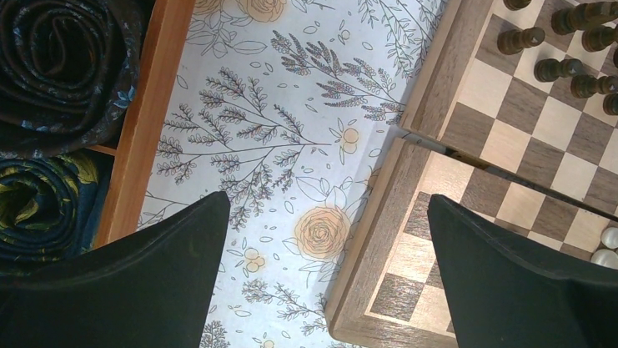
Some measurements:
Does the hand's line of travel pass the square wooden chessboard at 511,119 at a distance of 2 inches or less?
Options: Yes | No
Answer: No
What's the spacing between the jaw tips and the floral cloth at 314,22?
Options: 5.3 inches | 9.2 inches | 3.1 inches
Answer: 5.3 inches
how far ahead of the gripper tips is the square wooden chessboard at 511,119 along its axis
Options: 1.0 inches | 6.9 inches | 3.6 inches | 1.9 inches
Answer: 3.6 inches
